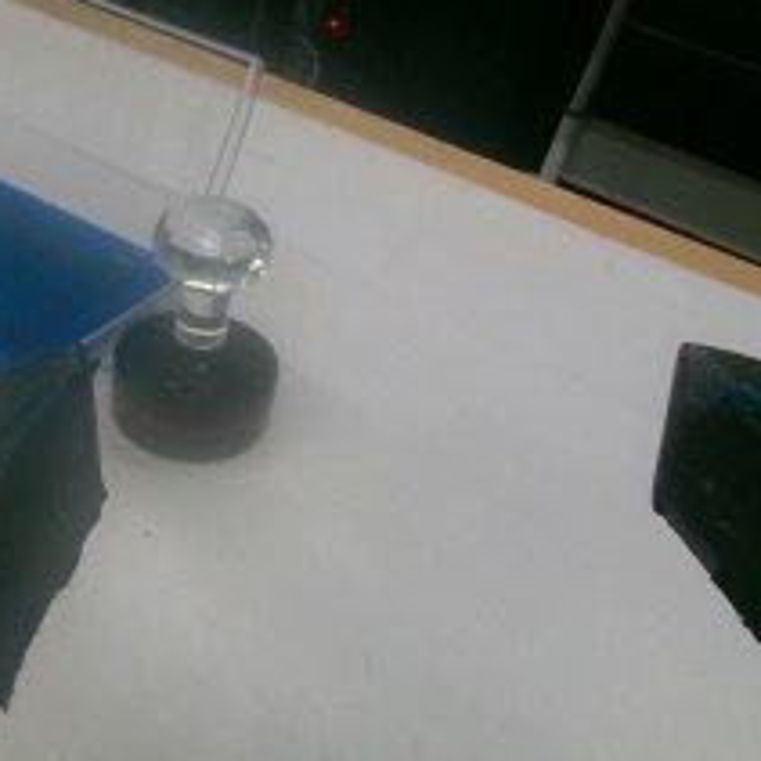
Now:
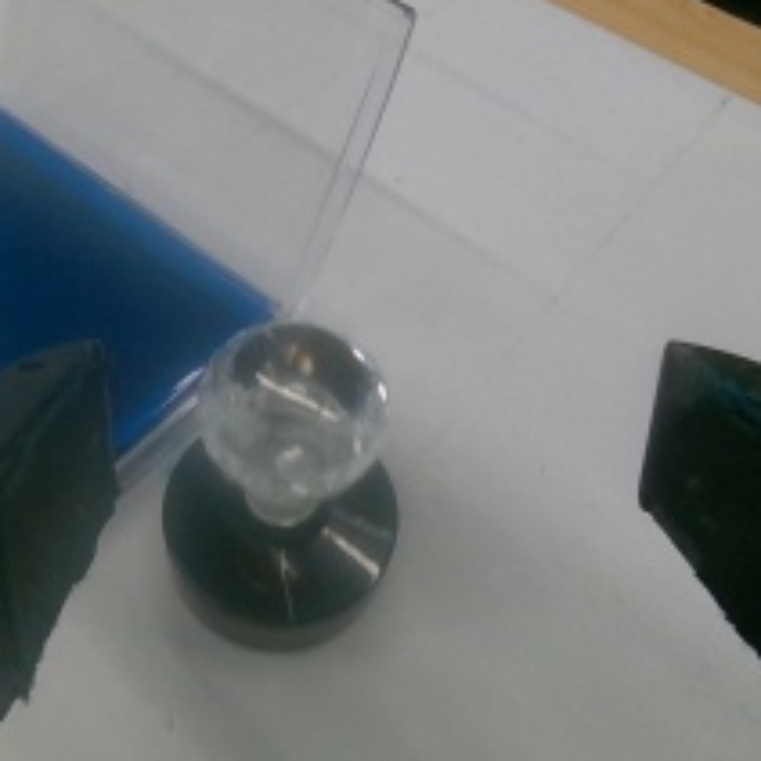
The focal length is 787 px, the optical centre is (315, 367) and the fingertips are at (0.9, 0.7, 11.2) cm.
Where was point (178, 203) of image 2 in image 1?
[96, 218]
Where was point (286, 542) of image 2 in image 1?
[203, 358]
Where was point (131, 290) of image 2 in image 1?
[71, 261]
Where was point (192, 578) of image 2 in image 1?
[133, 394]
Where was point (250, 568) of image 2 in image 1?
[177, 373]
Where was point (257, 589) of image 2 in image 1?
[183, 387]
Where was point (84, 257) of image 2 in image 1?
[31, 242]
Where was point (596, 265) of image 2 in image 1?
[397, 270]
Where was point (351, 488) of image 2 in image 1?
[243, 334]
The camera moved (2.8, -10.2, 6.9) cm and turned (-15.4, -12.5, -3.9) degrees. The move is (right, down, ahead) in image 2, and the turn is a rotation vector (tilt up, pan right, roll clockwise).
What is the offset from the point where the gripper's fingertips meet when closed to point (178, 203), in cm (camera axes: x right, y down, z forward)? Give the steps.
In image 1: (96, 218)
Lens distortion: small
Without the rotation = (96, 218) rotated by (15.4, 12.5, 3.9) degrees = (281, -19)
Shift in y = -19 − 203 = -222 px
Pixels from centre = -19 − 367 = -386 px
Depth = (focal length × move down − pixels from centre × move ahead) ÷ shift = (787 × (-10.2) − (-386) × 6.9) ÷ (-222) = (-8027.4 − (-2663.4)) ÷ (-222) = -5364 ÷ (-222) = 24.2 cm
Right of the camera = (x − centre x) × depth ÷ focal length = (178 − 315) × 24.2 ÷ 787 = -4.2 cm
Down from the camera = (y − centre y) × depth ÷ focal length = (203 − 367) × 24.2 ÷ 787 = -5.0 cm
From the fingertips = (right, down, depth) − fingertips = (-4.2, -5.0, 24.2) − (0.9, 0.7, 11.2) = (-5.1, -5.7, 13.0) cm
Is that point where the fingertips would close? no
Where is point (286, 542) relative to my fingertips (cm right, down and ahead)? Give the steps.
In image 1: (203, 358)
Lens distortion: small
Without the rotation = (203, 358) rotated by (15.4, 12.5, 3.9) degrees = (384, 139)
Shift in y = 139 − 542 = -403 px
Pixels from centre = 139 − 367 = -228 px
Depth = (focal length × move down − pixels from centre × move ahead) ÷ shift = (787 × (-10.2) − (-228) × 6.9) ÷ (-403) = (-8027.4 − (-1573.2)) ÷ (-403) = -6454.2 ÷ (-403) = 16.0 cm
Right of the camera = (x − centre x) × depth ÷ focal length = (286 − 315) × 16.0 ÷ 787 = -0.6 cm
Down from the camera = (y − centre y) × depth ÷ focal length = (542 − 367) × 16.0 ÷ 787 = 3.6 cm
From the fingertips = (right, down, depth) − fingertips = (-0.6, 3.6, 16.0) − (0.9, 0.7, 11.2) = (-1.5, 2.9, 4.8) cm
Is that point where the fingertips would close? no
